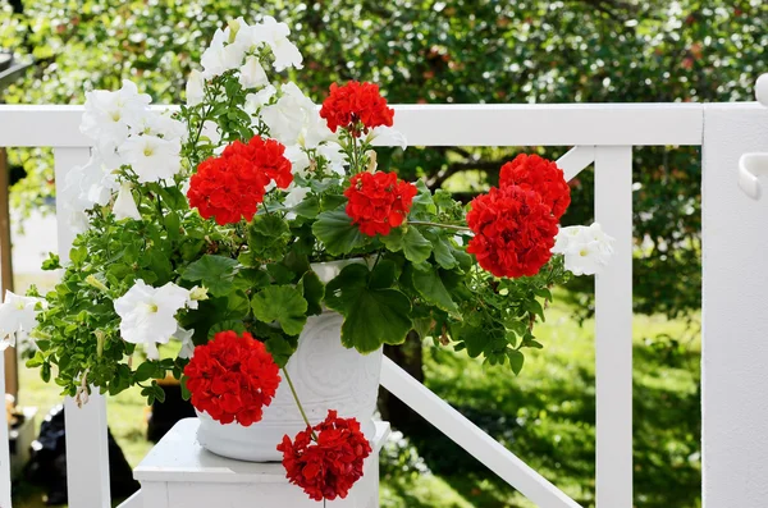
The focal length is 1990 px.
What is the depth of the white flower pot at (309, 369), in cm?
189.6
